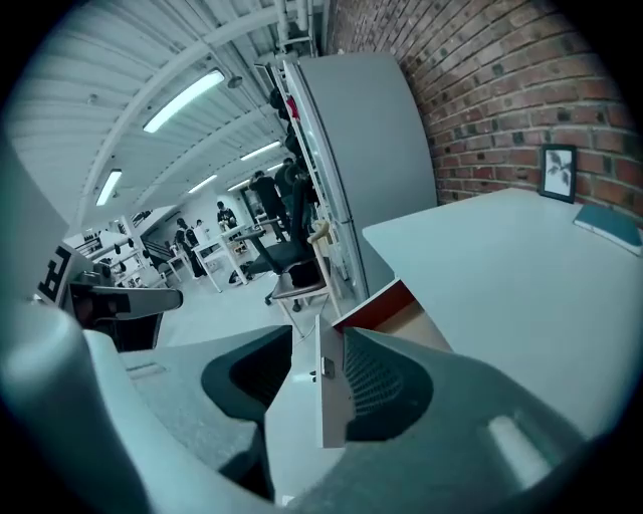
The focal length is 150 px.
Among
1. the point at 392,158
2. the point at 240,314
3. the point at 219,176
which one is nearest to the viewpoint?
the point at 392,158

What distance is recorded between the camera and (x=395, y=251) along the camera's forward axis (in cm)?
22.6

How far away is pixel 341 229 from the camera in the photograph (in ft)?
2.490

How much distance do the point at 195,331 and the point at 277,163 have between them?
4.071 metres

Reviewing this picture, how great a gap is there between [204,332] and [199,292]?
1.415m

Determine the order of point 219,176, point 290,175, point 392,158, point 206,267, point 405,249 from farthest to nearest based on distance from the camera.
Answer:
point 219,176
point 206,267
point 290,175
point 392,158
point 405,249

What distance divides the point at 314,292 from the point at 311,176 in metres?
0.849

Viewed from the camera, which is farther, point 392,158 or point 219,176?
point 219,176

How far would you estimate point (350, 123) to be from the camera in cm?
52.0

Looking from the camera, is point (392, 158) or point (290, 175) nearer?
point (392, 158)

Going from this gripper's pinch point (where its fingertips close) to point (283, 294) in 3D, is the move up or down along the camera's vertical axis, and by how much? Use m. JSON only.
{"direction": "down", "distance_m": 0.160}

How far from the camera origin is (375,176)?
614mm

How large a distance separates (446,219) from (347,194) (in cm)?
45.6

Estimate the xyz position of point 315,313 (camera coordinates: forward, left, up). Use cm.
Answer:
(116.4, 2.5, -46.1)

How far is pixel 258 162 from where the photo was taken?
355.3cm

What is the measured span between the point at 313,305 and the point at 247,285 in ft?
4.064

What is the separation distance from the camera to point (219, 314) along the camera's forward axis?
5.207ft

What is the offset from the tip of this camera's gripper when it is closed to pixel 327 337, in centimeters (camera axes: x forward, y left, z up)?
(24.3, -2.7, -15.0)

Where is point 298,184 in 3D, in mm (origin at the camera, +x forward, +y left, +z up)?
(977, 138, 490)

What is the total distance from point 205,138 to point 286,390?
13.891 feet

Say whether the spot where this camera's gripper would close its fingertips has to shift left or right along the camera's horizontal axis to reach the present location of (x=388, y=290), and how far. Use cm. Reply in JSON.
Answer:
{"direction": "right", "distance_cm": 18.6}

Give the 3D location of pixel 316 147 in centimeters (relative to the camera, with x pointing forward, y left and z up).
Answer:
(56.8, 0.9, 46.4)

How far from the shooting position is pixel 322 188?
43.60 inches

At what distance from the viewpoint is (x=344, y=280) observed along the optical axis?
141.7 centimetres

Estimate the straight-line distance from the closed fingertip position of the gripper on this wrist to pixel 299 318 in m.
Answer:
1.170

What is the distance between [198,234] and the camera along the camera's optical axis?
6.054ft

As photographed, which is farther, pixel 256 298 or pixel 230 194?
pixel 230 194
